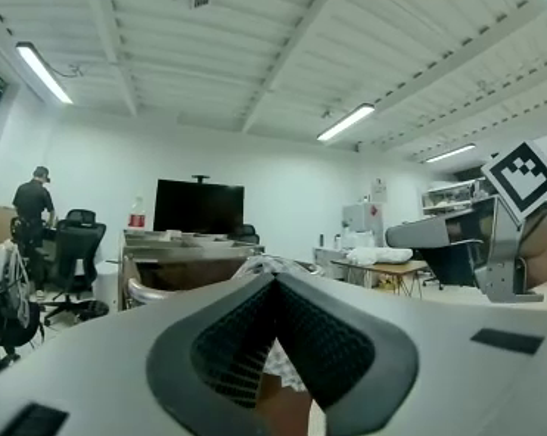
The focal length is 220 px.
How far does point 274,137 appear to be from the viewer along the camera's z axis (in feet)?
12.819

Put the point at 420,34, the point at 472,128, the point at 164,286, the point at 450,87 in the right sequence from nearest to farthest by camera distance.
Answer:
1. the point at 164,286
2. the point at 420,34
3. the point at 450,87
4. the point at 472,128

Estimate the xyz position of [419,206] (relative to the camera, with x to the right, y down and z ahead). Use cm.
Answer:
(380.4, -14.0, 524.3)

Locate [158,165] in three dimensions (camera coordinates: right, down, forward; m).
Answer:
(-1.801, -0.751, 3.185)

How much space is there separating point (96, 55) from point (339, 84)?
3149mm

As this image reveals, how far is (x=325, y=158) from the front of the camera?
4252 millimetres

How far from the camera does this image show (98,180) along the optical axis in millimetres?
2829

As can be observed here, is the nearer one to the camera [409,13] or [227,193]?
[409,13]

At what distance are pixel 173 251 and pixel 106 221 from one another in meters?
3.157

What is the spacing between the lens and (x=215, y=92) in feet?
8.995

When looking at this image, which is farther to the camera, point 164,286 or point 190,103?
point 190,103

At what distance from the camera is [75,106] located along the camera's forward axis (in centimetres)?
259.2

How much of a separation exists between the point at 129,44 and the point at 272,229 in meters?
3.318

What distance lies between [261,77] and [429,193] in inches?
207.67

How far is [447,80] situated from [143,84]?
4.306 meters

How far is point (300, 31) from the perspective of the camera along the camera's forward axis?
1549mm

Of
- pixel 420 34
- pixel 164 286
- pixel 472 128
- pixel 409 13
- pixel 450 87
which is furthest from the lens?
pixel 472 128

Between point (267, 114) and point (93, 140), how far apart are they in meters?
2.846

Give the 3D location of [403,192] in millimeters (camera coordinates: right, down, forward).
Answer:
(3193, -522, 5008)

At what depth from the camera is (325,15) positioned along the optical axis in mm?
1271

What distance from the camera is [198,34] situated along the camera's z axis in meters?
1.658

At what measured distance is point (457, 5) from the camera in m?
1.046

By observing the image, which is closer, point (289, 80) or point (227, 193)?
point (289, 80)
